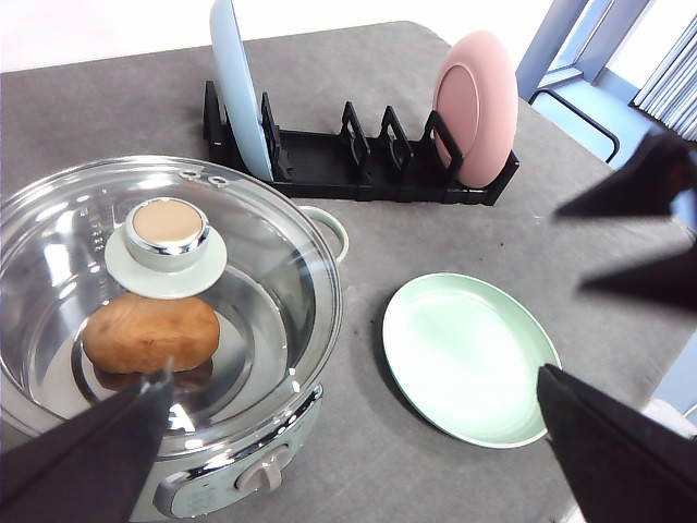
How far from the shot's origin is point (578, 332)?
620 mm

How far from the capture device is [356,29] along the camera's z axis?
1.014m

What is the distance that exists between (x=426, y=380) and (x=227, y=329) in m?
0.205

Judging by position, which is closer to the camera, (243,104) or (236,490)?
(236,490)

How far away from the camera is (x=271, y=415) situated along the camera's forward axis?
1.003 feet

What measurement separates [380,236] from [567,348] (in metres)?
0.264

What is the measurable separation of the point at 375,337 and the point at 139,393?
444 mm

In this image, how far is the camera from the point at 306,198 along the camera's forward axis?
0.639 metres

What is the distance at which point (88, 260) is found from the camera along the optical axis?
1.297ft

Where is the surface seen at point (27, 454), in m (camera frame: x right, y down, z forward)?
(-0.050, 0.029, 0.073)

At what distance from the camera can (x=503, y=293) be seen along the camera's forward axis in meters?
0.587

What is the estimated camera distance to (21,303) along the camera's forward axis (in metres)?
0.339

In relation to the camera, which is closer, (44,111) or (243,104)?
(243,104)

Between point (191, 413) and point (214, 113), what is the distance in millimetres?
364

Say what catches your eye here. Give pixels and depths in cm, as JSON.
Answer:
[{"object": "steamer", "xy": [234, 452], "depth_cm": 29.4}, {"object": "pink plate", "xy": [478, 104], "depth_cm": 60.7}, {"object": "black dish rack", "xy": [359, 163], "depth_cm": 65.5}, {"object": "orange-brown potato", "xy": [150, 332], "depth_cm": 35.3}]

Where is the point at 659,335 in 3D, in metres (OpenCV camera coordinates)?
(0.392, 0.098, 0.657)

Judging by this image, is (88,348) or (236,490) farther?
(88,348)

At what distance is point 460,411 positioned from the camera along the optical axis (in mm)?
494
